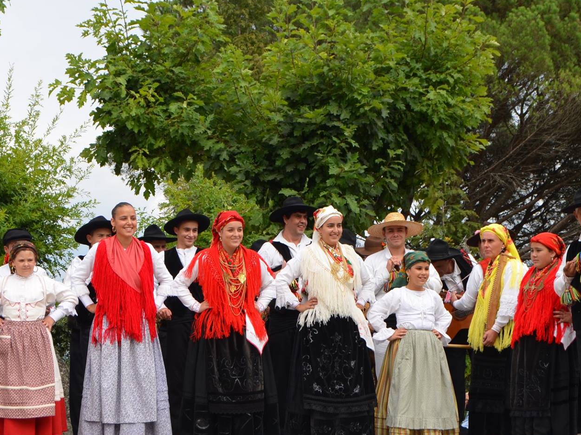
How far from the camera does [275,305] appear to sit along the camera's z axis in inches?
365

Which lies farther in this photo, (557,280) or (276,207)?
(276,207)

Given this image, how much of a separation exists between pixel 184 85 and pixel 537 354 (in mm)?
4887

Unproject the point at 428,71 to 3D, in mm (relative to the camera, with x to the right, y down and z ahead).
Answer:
(1443, -1534, 11225)

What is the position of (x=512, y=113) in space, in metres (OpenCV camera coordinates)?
(5.21, -2.43, 25.17)

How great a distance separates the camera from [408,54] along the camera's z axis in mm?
11188

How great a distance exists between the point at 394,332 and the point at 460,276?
1.77m

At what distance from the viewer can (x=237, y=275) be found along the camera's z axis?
8.61m

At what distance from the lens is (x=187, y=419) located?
8.56m

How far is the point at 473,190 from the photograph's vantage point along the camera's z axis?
2456 cm

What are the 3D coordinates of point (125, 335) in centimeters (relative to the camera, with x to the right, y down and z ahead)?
(-128, 92, 833)

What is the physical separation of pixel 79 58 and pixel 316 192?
2.97 metres

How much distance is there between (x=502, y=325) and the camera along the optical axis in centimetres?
915

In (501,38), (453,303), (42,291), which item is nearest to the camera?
(42,291)

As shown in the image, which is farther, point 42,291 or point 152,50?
point 152,50

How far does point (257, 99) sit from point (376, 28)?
289 centimetres

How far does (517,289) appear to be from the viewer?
912 centimetres

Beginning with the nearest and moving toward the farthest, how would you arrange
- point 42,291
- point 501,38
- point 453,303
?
point 42,291 < point 453,303 < point 501,38

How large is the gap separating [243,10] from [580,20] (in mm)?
8463

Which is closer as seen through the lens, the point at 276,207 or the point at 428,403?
the point at 428,403

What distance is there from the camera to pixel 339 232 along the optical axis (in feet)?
28.9

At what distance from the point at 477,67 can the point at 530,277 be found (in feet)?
9.79

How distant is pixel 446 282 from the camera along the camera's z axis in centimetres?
1028
